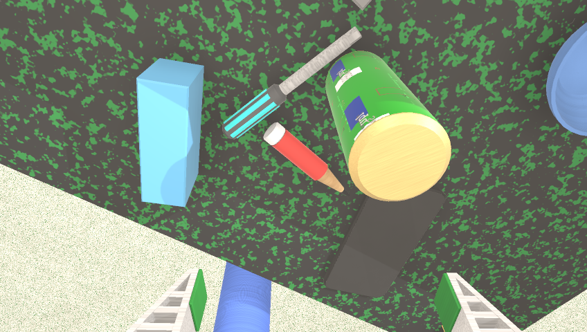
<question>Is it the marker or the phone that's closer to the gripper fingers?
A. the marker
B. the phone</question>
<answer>A</answer>
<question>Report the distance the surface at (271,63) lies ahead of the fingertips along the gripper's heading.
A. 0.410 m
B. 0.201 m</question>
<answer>B</answer>
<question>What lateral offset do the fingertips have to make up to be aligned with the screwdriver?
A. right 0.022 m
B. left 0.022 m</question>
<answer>B</answer>
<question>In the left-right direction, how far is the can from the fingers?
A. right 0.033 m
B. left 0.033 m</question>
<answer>A</answer>
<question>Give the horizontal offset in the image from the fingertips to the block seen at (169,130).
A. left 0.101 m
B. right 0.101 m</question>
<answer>A</answer>
